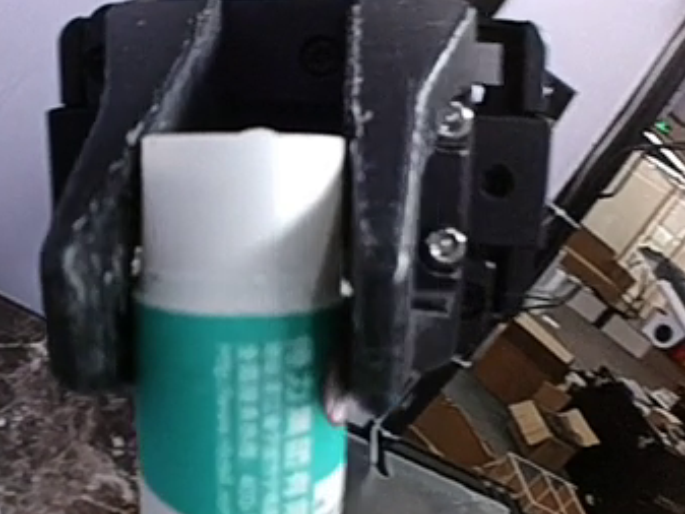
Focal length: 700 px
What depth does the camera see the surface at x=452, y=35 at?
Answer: About 99 millimetres.
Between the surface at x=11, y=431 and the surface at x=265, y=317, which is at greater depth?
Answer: The surface at x=11, y=431.
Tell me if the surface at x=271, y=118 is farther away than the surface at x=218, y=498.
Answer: Yes.
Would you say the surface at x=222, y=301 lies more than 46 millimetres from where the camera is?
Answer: Yes.
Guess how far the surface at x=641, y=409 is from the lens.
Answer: About 3356 millimetres.
